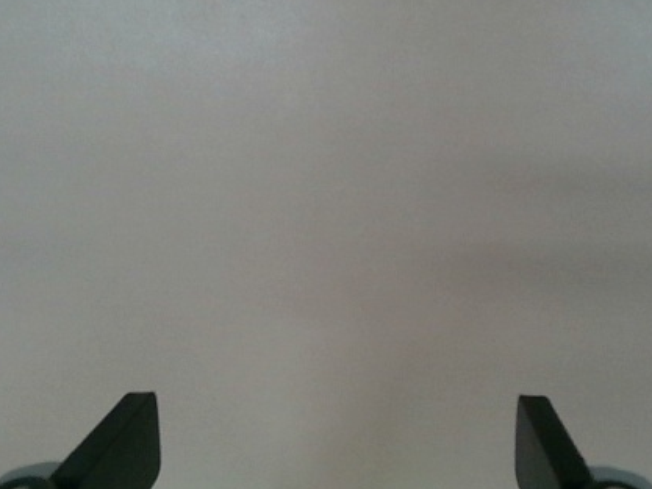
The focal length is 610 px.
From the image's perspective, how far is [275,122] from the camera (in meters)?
0.619

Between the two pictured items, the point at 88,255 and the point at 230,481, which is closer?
the point at 88,255

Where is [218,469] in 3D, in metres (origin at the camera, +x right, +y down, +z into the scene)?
(-0.123, 0.260, 0.734)

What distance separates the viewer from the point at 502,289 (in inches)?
25.35

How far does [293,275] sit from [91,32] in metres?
0.322

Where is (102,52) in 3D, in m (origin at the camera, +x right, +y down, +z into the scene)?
(-0.225, -0.195, 0.617)

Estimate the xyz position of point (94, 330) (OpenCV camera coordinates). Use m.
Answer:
(-0.255, 0.094, 0.701)

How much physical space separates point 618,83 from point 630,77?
14 millimetres

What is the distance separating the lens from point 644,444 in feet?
2.219

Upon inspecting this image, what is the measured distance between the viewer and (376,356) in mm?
678

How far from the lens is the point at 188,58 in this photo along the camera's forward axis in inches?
24.02

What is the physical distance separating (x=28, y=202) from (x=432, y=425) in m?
0.504

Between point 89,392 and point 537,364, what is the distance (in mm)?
505

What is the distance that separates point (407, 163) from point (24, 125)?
15.72 inches

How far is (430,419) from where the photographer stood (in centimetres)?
69.2

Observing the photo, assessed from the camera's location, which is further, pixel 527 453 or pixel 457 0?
pixel 457 0

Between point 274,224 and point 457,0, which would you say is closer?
point 457,0

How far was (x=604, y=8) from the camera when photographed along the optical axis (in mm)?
557

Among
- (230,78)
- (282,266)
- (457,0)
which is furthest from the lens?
(282,266)

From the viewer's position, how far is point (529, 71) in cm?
58.0

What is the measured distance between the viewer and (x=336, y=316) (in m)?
0.669

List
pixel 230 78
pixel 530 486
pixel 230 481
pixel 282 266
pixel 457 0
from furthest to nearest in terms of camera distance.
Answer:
pixel 230 481
pixel 282 266
pixel 230 78
pixel 457 0
pixel 530 486

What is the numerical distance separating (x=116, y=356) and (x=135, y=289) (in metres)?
0.084
